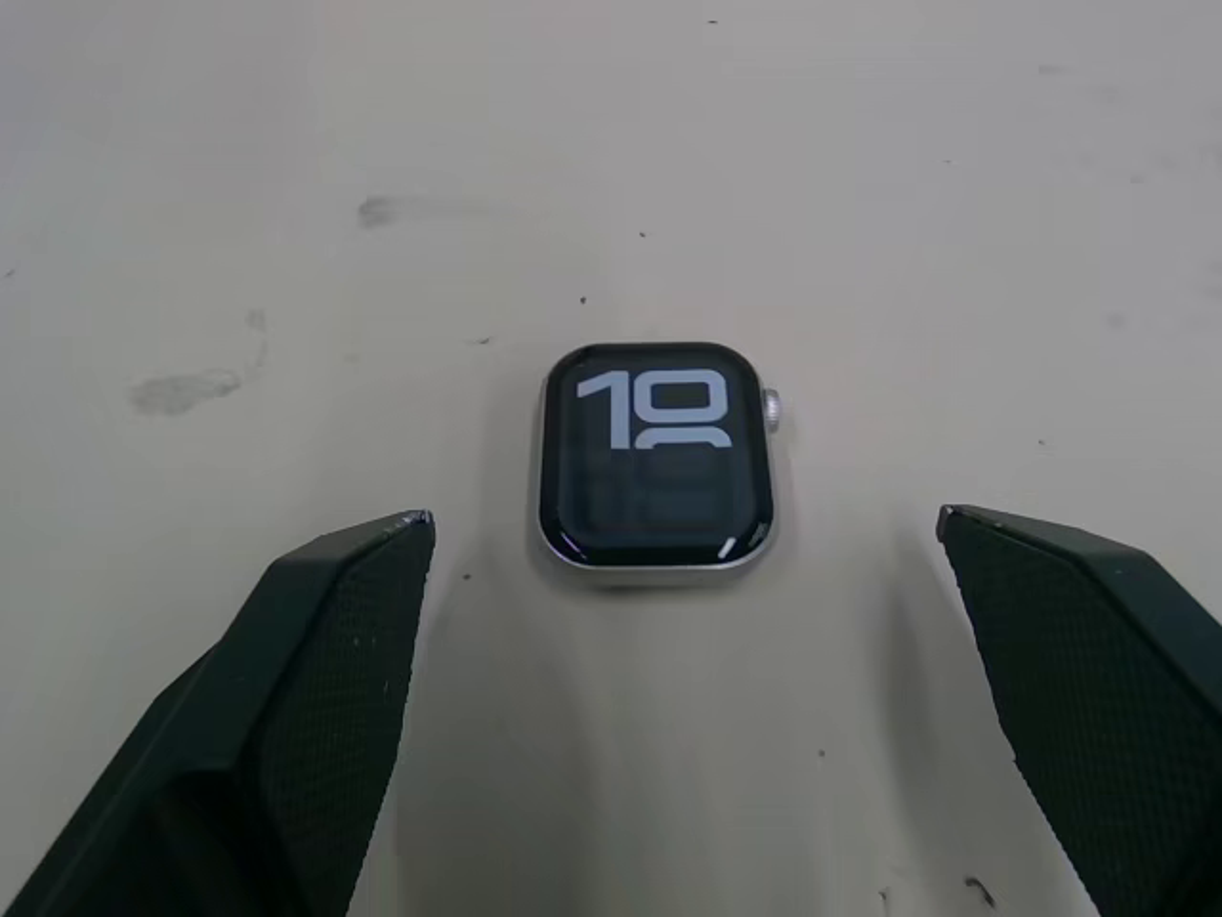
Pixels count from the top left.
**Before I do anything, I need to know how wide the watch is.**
approximately 3.4 cm

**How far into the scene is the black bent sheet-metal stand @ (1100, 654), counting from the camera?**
approximately 7.0 cm

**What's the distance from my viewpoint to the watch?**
approximately 10.7 cm

